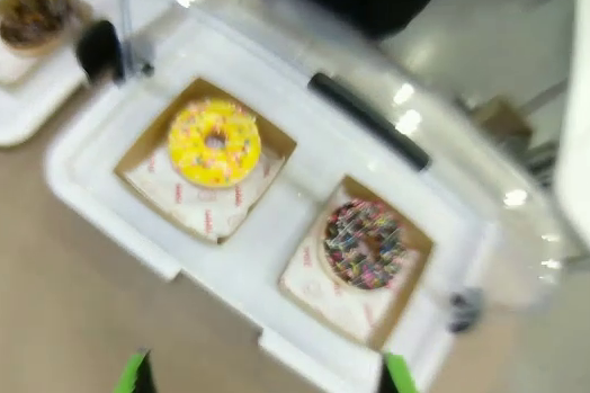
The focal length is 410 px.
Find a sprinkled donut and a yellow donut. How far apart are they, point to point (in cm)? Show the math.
Sprinkled donut: at (363, 249), depth ~ 39.6 cm
Yellow donut: at (215, 144), depth ~ 40.3 cm
Gap across the image ~ 18.1 cm
Depth gap = 40.3 - 39.6 = 0.7 cm
Total distance = sqrt(gap across the image**2 + depth gap**2) = sqrt(18.1**2 + 0.7**2) = 18.1 cm
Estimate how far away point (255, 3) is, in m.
0.286
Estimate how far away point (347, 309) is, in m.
0.413
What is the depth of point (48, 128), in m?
0.397
